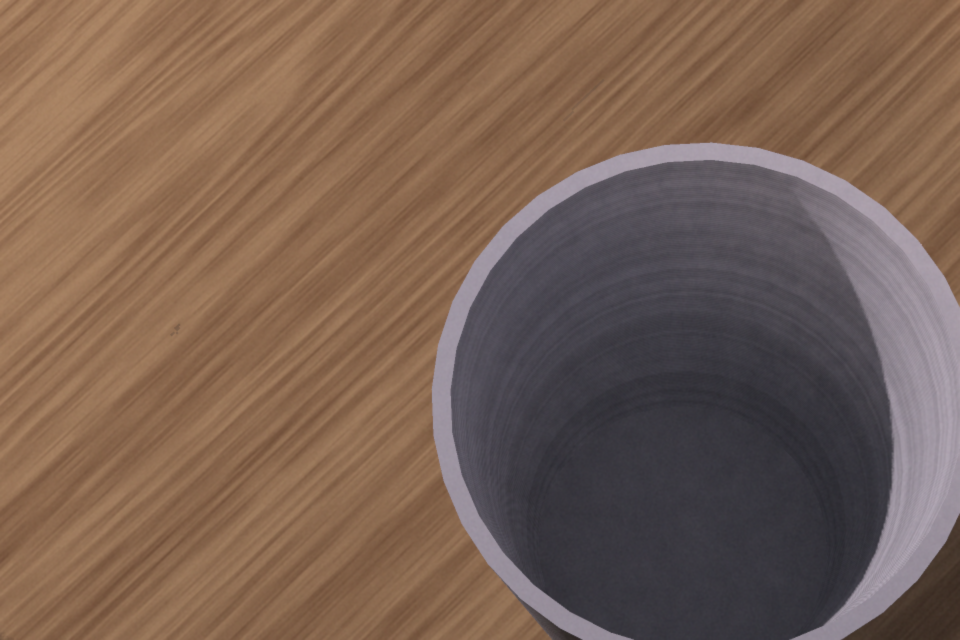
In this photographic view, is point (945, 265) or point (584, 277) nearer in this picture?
point (584, 277)

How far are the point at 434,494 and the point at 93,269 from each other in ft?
0.27

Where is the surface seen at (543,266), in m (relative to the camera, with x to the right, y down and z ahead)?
(0.011, -0.009, 0.488)

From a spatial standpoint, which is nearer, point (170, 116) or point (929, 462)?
point (929, 462)

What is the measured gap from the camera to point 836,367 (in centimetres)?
51.9

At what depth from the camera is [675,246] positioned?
1.650 feet

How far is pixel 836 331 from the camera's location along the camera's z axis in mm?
509

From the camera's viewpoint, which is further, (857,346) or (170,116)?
(170,116)

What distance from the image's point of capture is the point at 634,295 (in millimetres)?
518

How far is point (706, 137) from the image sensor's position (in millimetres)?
587

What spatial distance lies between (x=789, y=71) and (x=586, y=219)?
0.12 m

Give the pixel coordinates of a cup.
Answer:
(702,401)

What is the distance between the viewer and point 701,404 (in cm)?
56.4

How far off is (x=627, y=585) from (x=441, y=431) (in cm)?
10.5

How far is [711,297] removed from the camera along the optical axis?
1.709 ft

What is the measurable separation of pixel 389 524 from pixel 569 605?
3.9 centimetres

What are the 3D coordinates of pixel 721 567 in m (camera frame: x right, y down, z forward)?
(0.046, 0.047, 0.556)

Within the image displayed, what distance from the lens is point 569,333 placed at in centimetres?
51.8
